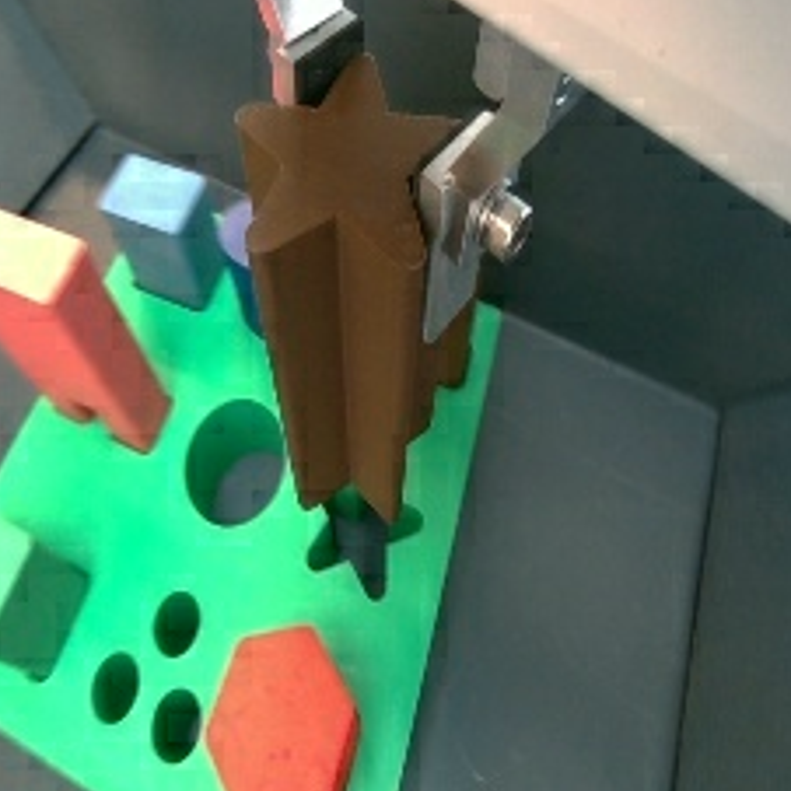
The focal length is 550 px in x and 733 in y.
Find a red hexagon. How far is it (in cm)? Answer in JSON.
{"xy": [281, 719], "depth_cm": 18.2}
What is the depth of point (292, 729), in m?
0.180
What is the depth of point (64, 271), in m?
0.204
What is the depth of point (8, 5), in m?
0.430
